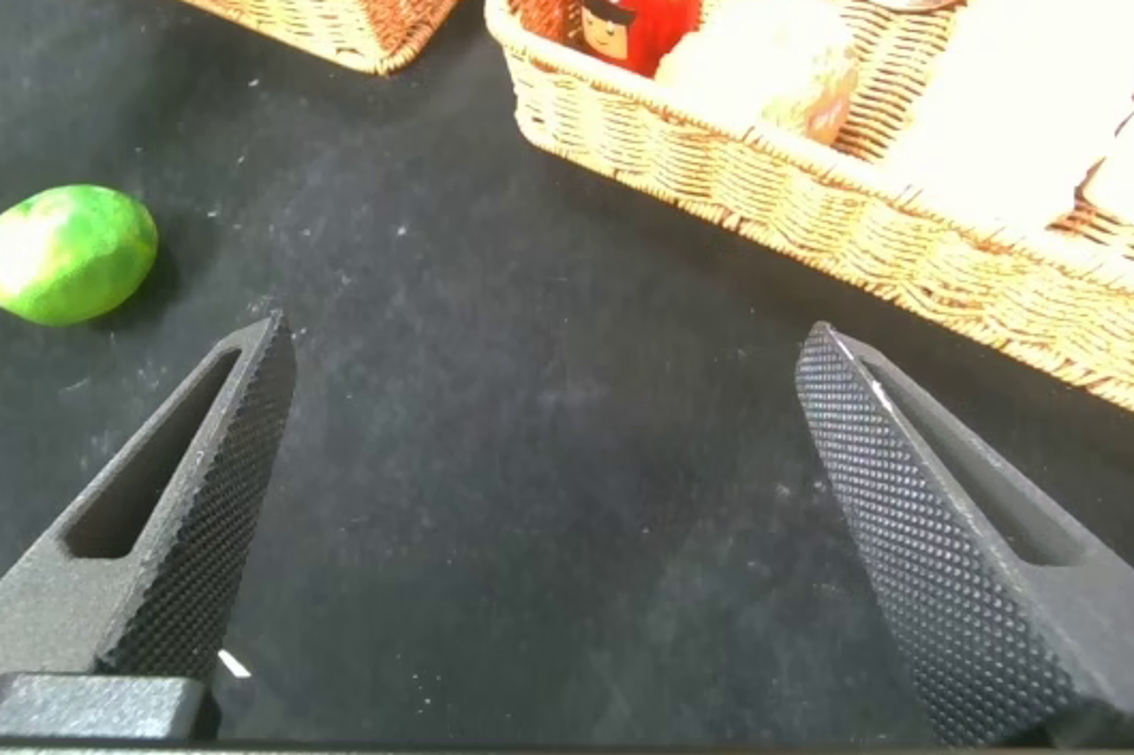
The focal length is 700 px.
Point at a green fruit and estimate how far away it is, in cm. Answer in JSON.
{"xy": [67, 249], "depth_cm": 32.7}
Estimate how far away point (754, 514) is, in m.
0.259
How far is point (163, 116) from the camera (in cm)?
42.4
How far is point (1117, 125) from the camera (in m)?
0.239
